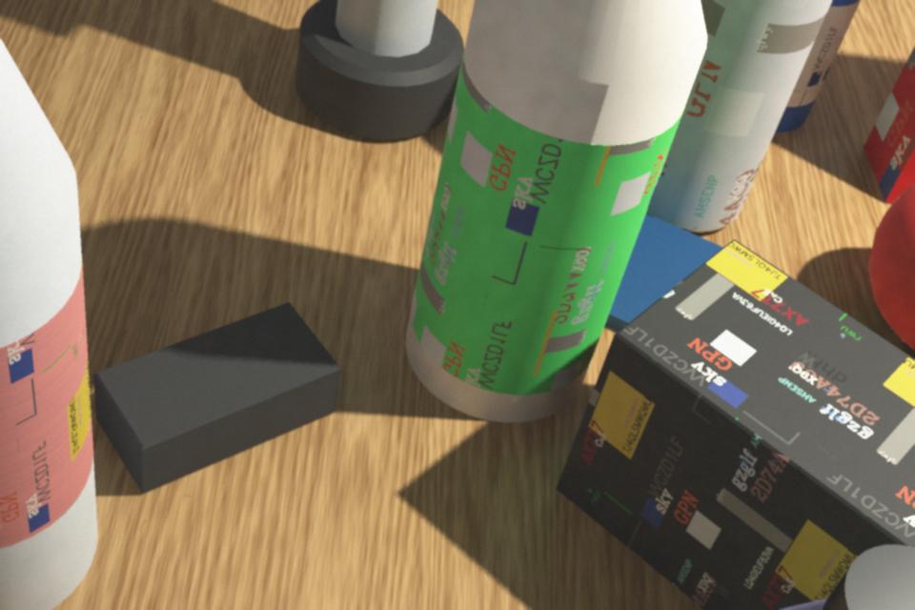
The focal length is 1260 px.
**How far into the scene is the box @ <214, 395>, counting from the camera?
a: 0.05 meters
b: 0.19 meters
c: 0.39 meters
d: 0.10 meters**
c

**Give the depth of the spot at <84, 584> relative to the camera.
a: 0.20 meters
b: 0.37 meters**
b

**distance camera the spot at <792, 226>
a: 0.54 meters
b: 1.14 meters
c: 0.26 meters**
a

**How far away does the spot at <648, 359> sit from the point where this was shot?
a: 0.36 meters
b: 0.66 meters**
a

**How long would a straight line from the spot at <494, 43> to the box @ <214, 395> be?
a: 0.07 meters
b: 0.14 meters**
b

